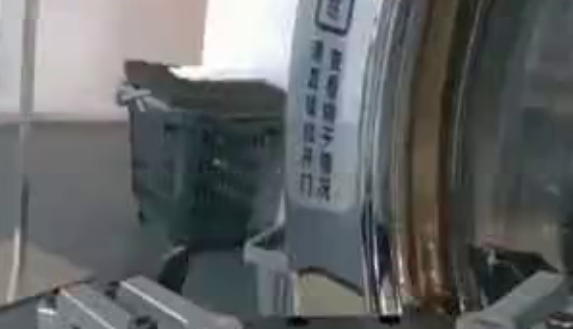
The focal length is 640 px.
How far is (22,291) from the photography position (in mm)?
1312

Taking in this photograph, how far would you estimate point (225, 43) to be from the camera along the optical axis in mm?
1922

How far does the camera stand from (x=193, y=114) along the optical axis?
149.0cm

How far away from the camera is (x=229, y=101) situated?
155.2 cm

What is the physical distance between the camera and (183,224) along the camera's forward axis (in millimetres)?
1561

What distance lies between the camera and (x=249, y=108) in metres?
1.543

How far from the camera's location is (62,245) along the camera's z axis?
5.184ft
